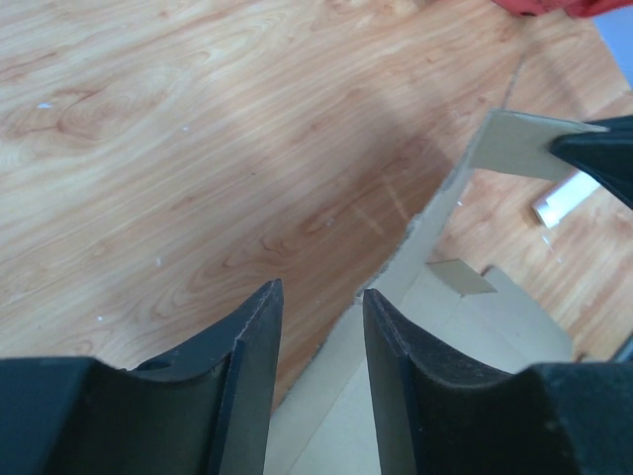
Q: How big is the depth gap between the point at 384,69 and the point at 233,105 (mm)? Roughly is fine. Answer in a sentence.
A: That's about 60 millimetres.
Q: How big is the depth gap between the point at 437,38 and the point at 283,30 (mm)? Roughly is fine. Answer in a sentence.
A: That's about 64 millimetres.
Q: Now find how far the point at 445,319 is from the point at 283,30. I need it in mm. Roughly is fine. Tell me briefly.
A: Roughly 353 millimetres.
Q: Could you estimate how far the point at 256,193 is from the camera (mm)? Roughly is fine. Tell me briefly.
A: Approximately 374 millimetres.
